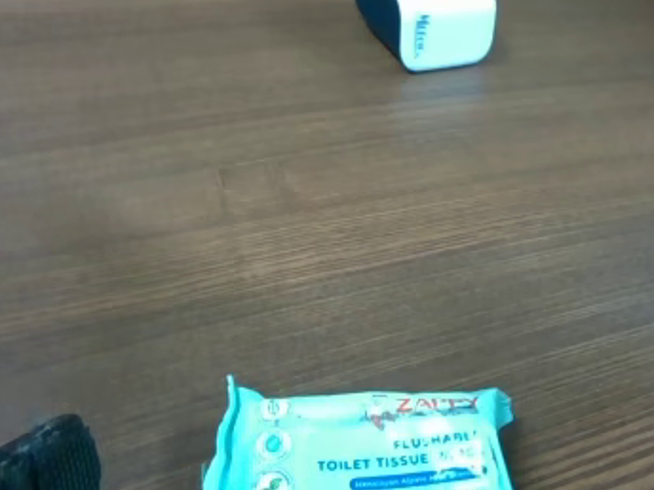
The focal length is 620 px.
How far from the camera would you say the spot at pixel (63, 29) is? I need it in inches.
20.0 in.
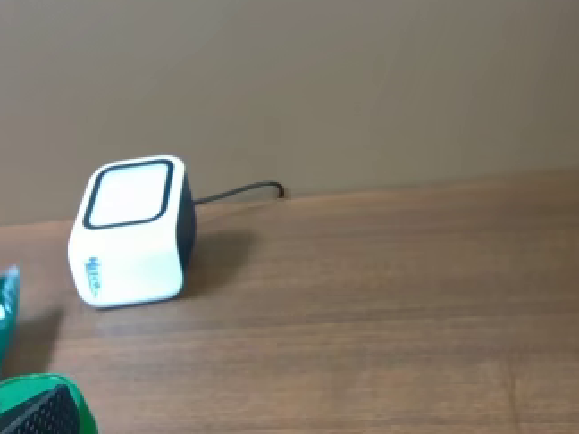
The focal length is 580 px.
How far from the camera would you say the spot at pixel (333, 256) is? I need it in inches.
20.6 in.
